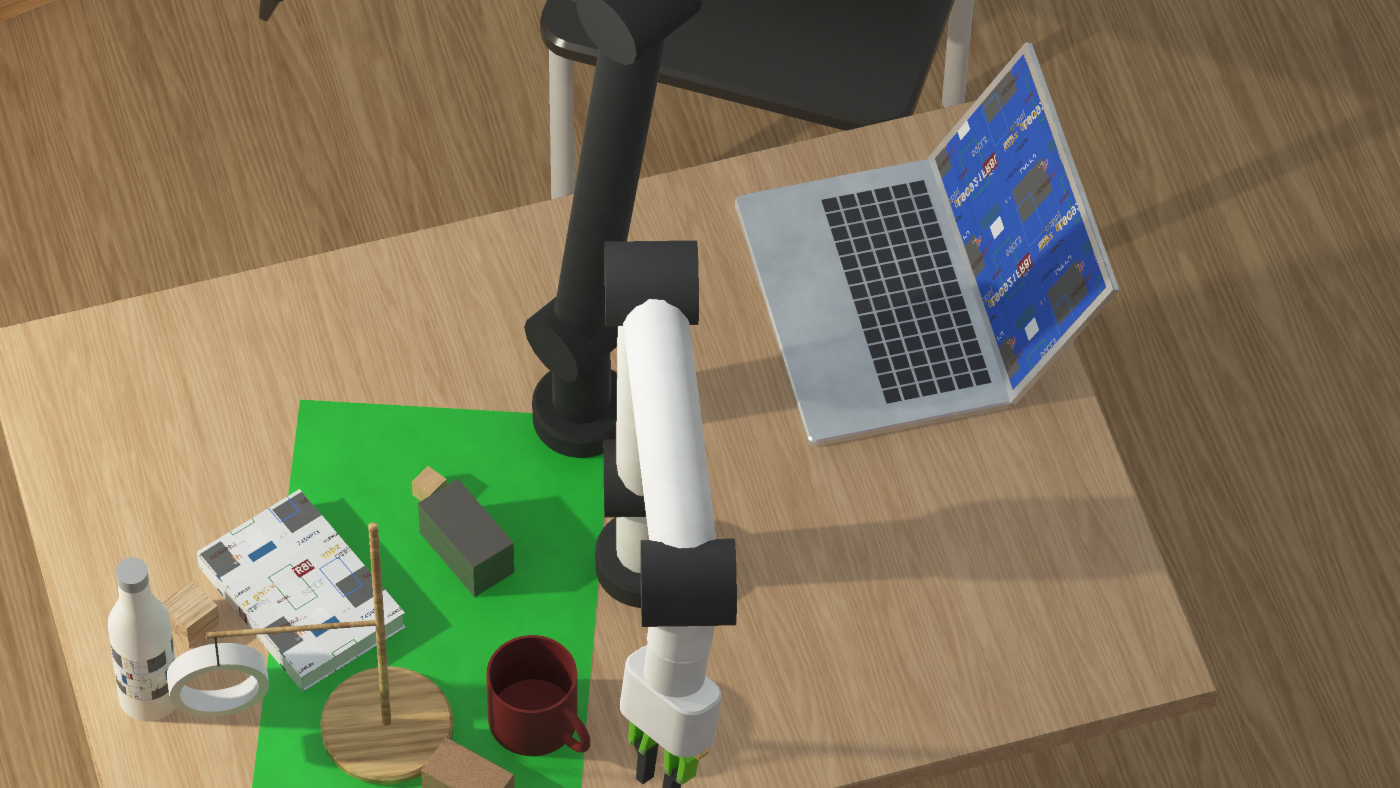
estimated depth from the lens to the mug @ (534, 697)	529cm.
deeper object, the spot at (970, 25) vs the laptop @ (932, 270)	The spot at (970, 25).
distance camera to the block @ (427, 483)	541cm.
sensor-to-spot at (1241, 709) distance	615cm.
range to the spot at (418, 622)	534cm.
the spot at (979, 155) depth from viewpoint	558cm.
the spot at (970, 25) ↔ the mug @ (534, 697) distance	149cm.
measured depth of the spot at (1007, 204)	553cm.
